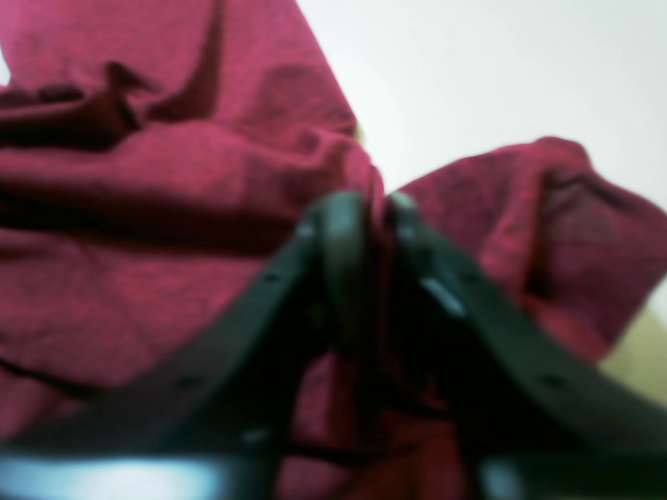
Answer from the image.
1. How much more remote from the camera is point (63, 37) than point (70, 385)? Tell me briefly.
Looks like 4.3 cm.
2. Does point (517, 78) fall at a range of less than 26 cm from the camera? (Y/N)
Y
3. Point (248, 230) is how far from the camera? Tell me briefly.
Point (248, 230) sits about 13.0 cm away.
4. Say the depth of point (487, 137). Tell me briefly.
Approximately 14.2 cm.
